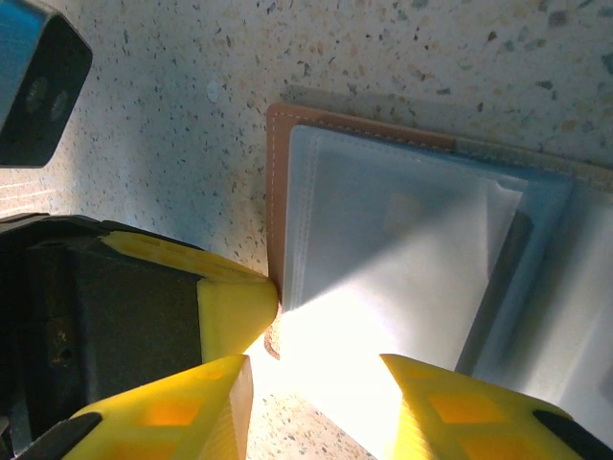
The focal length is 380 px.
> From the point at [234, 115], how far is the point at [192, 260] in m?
0.055 meters
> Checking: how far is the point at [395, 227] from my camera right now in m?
0.091 meters
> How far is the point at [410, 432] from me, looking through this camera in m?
0.064 meters
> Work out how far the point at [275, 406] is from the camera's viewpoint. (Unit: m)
0.177 meters
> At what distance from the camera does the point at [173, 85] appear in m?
0.156 meters
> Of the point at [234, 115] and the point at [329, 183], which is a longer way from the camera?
the point at [234, 115]
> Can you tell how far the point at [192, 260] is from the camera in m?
0.131 meters
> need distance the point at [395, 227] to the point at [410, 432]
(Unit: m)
0.045 meters
